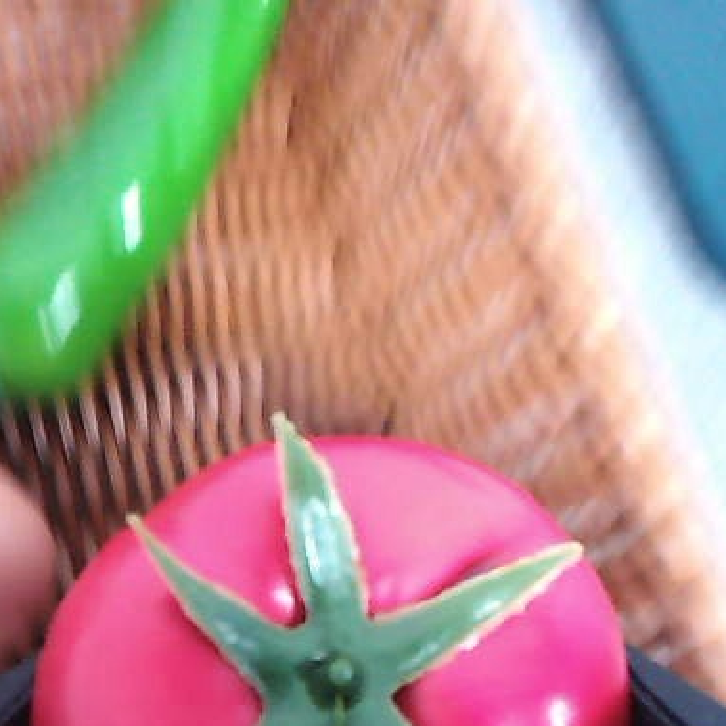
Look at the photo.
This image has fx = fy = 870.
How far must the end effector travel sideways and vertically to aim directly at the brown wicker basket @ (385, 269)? Jog 0.011 metres right and 0.042 metres up.
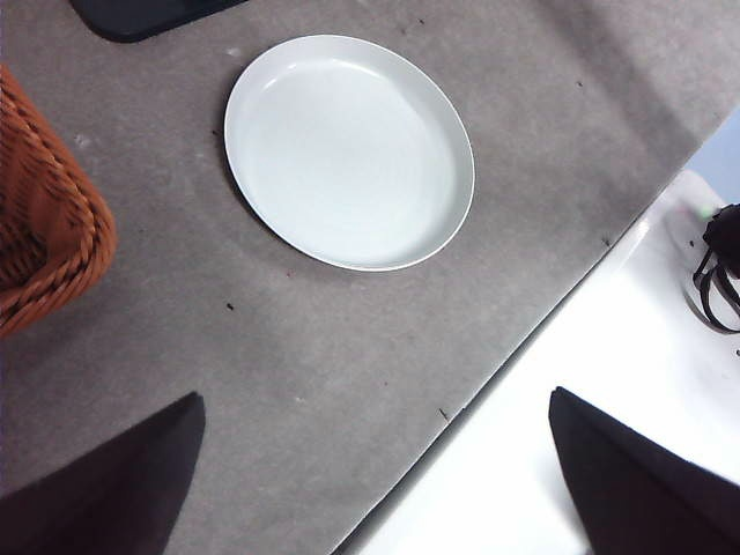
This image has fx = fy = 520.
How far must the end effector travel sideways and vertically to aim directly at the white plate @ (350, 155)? Jog 0.022 metres left and 0.020 metres up.
